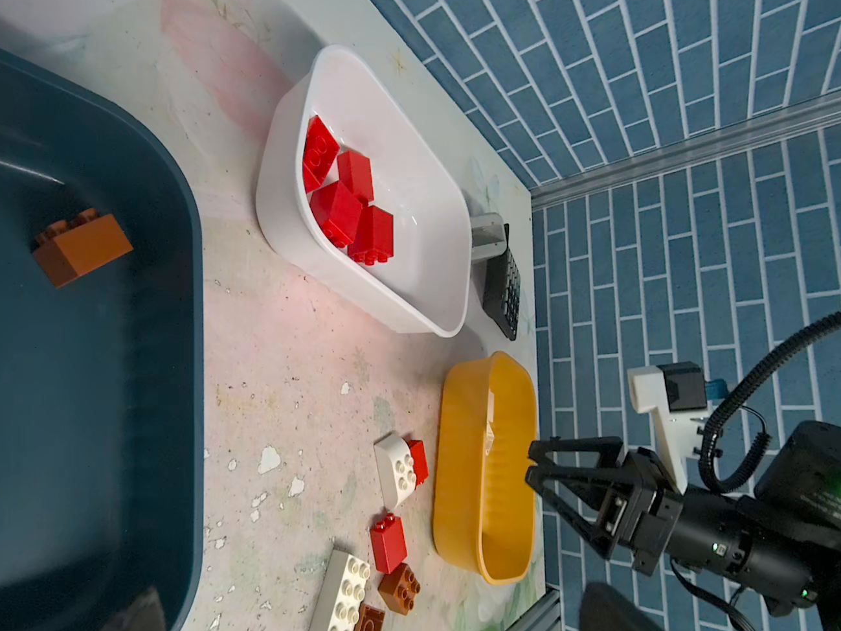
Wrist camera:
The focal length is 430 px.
The scene depth at the yellow tub near column 470, row 512 is 46 cm.
To center on the yellow tub near column 470, row 512, the arm must translate right.
